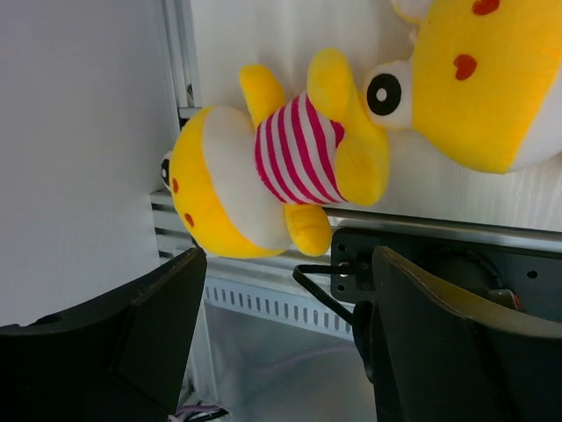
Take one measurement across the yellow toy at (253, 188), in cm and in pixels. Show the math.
Real size ≈ 16.1 cm
Opposite edges: (198, 242), (356, 89)
Size in pixels = √((356 - 198)² + (242 - 89)²) = 220 px
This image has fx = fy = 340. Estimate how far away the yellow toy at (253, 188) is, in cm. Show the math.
Depth = focal length × real size / size in pixels = 340 × 16.1 / 220 = 24.9 cm
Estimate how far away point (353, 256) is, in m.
0.301
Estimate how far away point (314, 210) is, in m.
0.251
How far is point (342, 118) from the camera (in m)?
0.212
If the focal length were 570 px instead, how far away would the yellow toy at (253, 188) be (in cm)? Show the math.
Depth = focal length × real size / size in pixels = 570 × 16.1 / 220 = 41.7 cm
